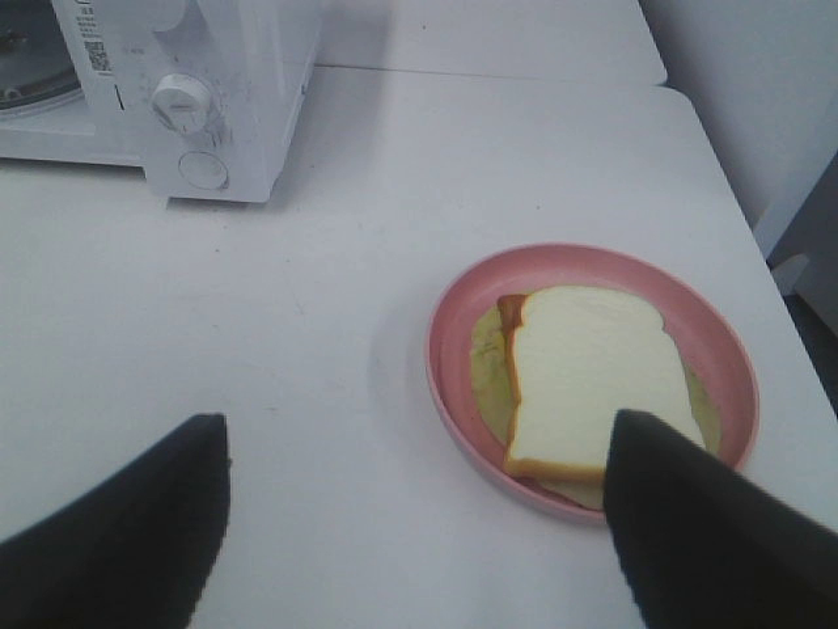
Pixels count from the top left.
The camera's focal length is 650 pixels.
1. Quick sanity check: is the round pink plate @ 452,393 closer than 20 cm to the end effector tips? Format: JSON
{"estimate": false}
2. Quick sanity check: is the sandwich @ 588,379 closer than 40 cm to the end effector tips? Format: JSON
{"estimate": true}
